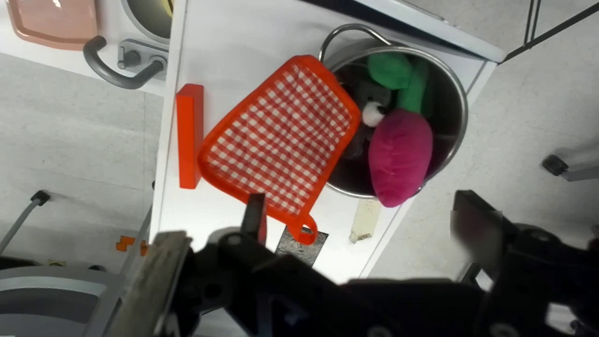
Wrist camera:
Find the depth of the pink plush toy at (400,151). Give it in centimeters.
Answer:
It's about 24.1 cm away.
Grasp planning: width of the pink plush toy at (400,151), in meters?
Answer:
Just about 0.043 m.
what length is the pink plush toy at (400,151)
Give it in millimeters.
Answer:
It's about 72 mm long.
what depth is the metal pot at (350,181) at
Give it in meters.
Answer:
Around 0.281 m.
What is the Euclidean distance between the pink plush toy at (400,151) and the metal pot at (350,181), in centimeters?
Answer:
5.4 cm or so.
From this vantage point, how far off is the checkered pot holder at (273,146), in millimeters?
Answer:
Looks like 237 mm.
